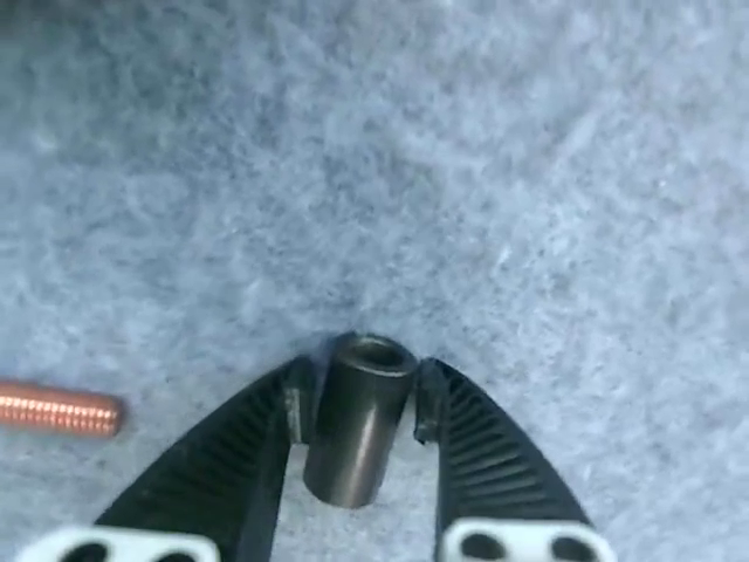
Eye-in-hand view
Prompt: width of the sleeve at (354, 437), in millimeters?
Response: 17 mm.

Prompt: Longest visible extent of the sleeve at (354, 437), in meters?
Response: 0.039 m.

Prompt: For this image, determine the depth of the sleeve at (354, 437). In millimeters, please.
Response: 113 mm.

